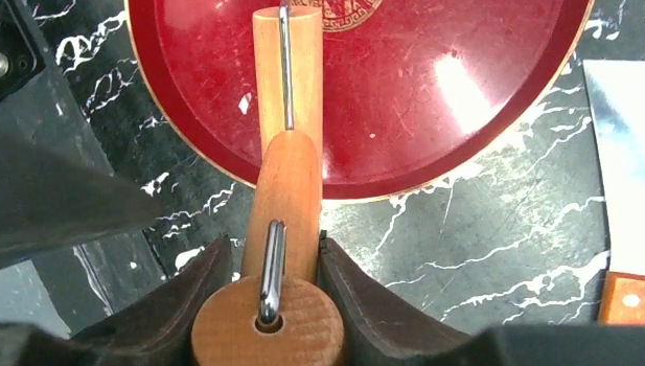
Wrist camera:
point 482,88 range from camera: 0.300 metres
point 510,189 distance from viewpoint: 0.304 metres
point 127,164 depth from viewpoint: 0.362 metres
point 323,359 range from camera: 0.080 metres
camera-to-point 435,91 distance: 0.304 metres
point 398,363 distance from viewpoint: 0.048 metres
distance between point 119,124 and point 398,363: 0.364 metres
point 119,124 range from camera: 0.360 metres
